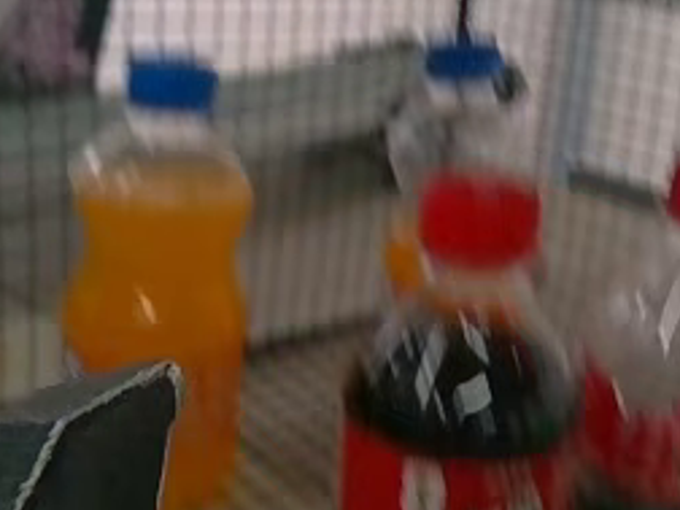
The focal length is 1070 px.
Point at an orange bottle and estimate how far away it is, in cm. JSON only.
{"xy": [160, 184], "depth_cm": 32.8}
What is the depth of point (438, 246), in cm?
25.2
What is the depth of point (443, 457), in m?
0.248
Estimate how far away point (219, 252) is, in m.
0.339
